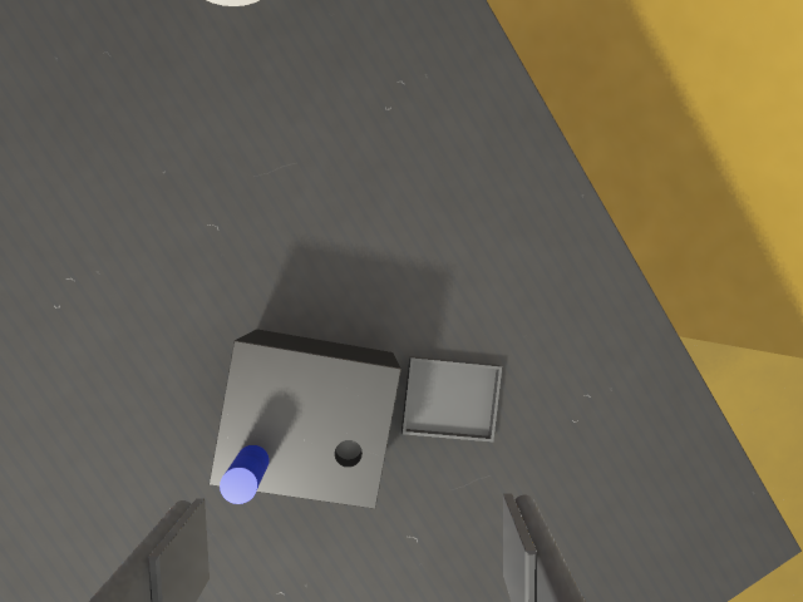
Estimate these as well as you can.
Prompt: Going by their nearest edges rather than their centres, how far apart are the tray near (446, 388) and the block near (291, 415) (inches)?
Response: Approx. 0.5 inches

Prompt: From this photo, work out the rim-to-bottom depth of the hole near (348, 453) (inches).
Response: Approx. 0.6 inches

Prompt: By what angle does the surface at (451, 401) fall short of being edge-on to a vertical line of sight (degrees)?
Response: Approx. 90°

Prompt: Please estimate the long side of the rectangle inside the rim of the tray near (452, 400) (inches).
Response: Approx. 2.5 inches

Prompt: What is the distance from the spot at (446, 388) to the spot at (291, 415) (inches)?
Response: Approx. 5.1 inches

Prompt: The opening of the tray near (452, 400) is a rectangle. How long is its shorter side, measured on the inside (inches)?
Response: Approx. 2.1 inches

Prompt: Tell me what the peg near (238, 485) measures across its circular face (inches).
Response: Approx. 0.8 inches

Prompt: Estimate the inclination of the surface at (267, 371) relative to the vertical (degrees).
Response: Approx. 90°

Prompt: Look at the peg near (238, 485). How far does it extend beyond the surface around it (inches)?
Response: Approx. 1.6 inches

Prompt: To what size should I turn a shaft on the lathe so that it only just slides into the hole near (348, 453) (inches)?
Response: Approx. 0.7 inches

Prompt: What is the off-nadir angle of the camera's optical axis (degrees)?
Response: Approx. 5°

